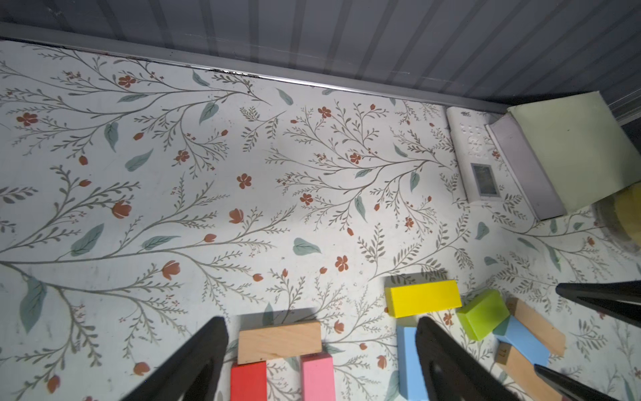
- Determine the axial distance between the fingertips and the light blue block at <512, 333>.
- 11.0 cm.
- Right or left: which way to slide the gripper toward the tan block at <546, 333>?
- Right.
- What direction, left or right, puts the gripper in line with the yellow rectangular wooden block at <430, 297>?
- Right.
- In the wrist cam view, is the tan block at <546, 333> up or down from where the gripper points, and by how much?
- Down 18.0 cm.
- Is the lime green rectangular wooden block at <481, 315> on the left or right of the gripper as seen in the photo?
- Right.
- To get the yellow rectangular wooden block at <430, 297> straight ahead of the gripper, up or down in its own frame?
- Down.
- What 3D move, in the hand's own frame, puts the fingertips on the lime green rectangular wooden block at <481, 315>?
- Right 19.2 cm, down 14.7 cm and forward 11.7 cm.
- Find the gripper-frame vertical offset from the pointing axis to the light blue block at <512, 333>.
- Down 16.8 cm.
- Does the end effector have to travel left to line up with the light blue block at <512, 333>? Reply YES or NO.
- NO.
